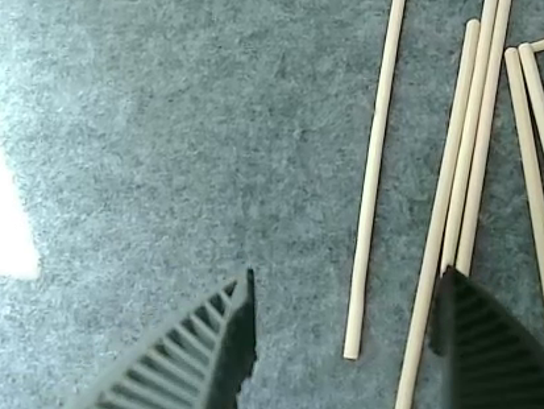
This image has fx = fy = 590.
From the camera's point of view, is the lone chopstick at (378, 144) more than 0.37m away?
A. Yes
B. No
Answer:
B. No
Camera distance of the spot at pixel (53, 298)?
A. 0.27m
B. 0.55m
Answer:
A. 0.27m
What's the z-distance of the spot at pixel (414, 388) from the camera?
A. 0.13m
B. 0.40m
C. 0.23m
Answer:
C. 0.23m
